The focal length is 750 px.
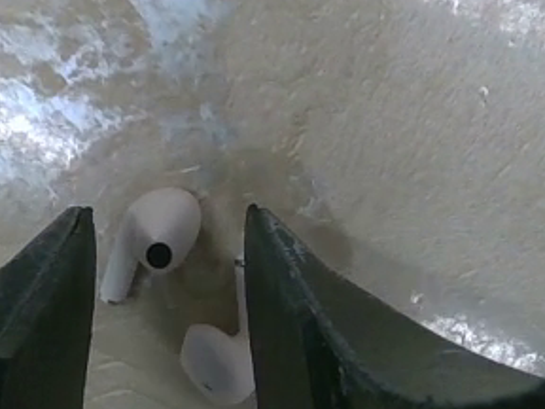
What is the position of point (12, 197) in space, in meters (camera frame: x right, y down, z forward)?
(-0.059, -0.001, 0.164)

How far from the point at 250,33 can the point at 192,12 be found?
13mm

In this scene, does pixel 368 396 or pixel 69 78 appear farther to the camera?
pixel 69 78

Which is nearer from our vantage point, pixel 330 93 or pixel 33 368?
pixel 33 368

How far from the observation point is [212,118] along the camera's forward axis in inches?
6.18

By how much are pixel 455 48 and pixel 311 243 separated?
4.9cm

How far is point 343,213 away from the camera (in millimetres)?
160

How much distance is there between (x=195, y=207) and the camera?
161 mm

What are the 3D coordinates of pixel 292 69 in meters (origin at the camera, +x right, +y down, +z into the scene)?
(0.004, -0.028, 0.154)

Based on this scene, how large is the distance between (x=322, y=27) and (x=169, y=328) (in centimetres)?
7.4

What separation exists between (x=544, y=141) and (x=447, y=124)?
0.02 metres

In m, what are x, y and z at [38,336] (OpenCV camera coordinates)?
(-0.027, 0.015, 0.086)

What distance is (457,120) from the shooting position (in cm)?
15.4

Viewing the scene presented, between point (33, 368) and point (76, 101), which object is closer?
point (33, 368)

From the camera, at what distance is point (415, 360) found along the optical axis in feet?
0.25

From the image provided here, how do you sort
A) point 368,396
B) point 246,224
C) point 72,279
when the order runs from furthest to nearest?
1. point 246,224
2. point 72,279
3. point 368,396

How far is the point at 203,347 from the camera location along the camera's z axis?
160mm

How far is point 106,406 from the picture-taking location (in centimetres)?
17.4

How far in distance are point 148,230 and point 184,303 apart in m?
0.02

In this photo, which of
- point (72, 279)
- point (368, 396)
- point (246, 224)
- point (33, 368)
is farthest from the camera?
point (246, 224)

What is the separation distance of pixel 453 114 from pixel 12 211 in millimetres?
98

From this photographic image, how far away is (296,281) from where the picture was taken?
0.10m

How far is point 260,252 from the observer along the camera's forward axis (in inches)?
4.84
